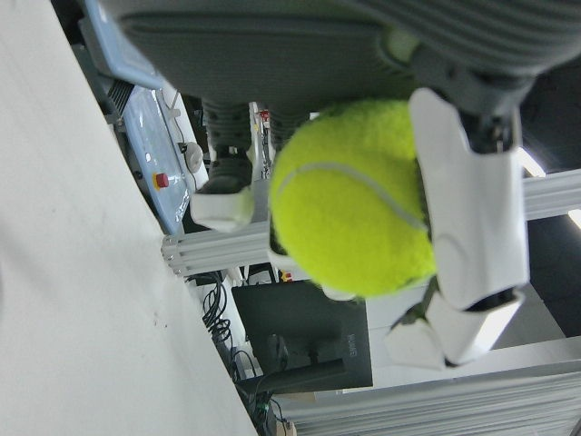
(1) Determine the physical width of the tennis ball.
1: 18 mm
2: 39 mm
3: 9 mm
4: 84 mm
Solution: 2
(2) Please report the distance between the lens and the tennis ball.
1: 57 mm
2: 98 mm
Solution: 2
